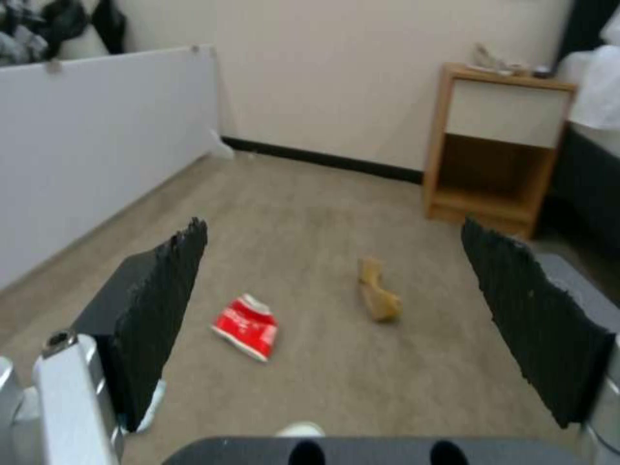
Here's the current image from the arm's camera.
<question>Q: distance between pixel (22, 332) and pixel (436, 46) (feet)? Just the number.</question>
<answer>5.2</answer>
<question>Need the camera-distance difference: pixel (93, 241) minus pixel (301, 334). Report lengths in feet. Just the number.</question>
<answer>0.8</answer>
<question>Distance of pixel (301, 334) relative to pixel (432, 155) (feet)? Just the number.</question>
<answer>2.8</answer>
<question>Say the depth of pixel (504, 199). Report lengths in feet. Just the number.</question>
<answer>4.3</answer>
<question>Need depth of pixel (295, 33) from the camera. Report lengths in feet. Just the number.</question>
<answer>4.9</answer>
<question>How far is pixel (22, 332) from me, looking through this camera (feet)? Just the number.</question>
<answer>2.5</answer>
<question>I'd like the distance from the camera to pixel (432, 155). Report lengths in feet. Just the number.</question>
<answer>4.3</answer>
